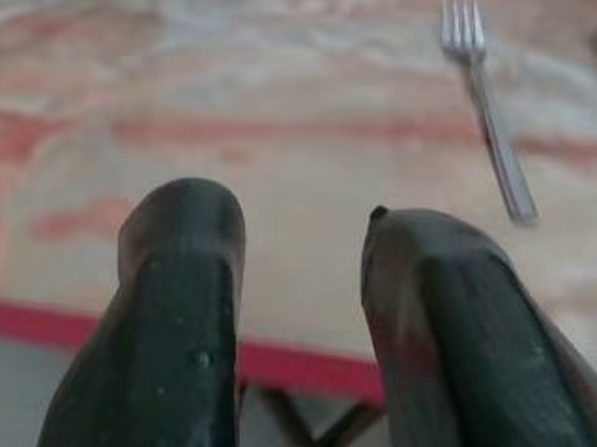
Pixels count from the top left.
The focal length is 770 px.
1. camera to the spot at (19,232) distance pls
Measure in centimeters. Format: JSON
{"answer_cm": 28.5}
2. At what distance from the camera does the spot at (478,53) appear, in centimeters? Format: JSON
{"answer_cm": 43.2}
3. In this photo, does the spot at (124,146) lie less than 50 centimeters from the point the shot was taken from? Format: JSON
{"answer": true}
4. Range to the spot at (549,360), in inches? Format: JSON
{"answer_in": 2.7}
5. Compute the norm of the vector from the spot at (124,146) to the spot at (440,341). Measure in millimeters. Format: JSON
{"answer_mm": 283}
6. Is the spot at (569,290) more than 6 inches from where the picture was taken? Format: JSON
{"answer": true}
